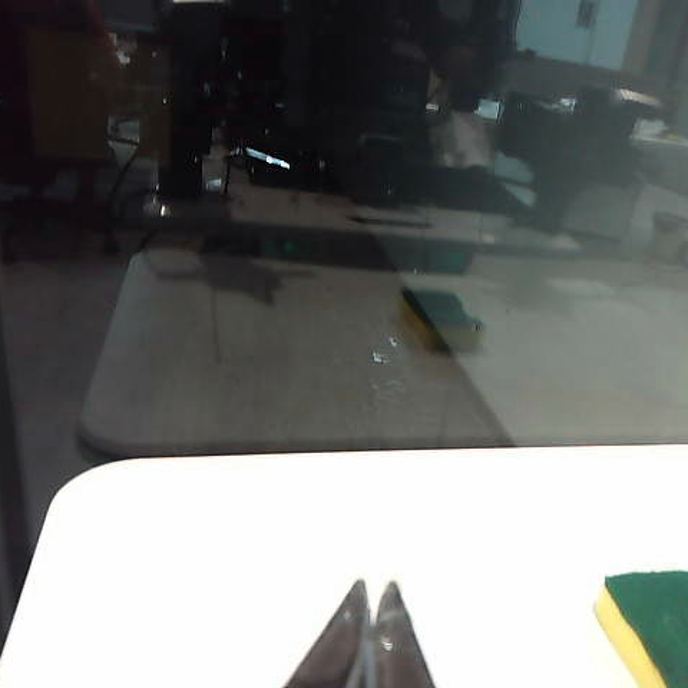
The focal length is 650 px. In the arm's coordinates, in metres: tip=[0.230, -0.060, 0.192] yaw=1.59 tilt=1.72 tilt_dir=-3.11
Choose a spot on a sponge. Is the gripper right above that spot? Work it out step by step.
Sponge: at (684, 647)
Spot straight below the gripper: below the picture
Error right in the picture ≈ 0.165 m
Error up in the picture ≈ 0.202 m
Picture right, in the arm's axes = (cos(yaw), sin(yaw)) = (cos(1.59), sin(1.59)) = (-0.019, 1.000)
Picture up, in the arm's axes = (-sin(yaw), cos(yaw)) = (-1.000, -0.019)
Move = error right * picture right + error up * picture up = 0.165 * (-0.019, 1.000) + 0.202 * (-1.000, -0.019) = (-0.205, 0.161) m
Target = tip + move = (0.230, -0.060) + (-0.205, 0.161) = (0.025, 0.101) m
Length of the move = sqrt((-0.205)^2 + 0.161^2) = 0.261 m
Lined up (within 0.02 m)? 0.261 >= 0.02, so no
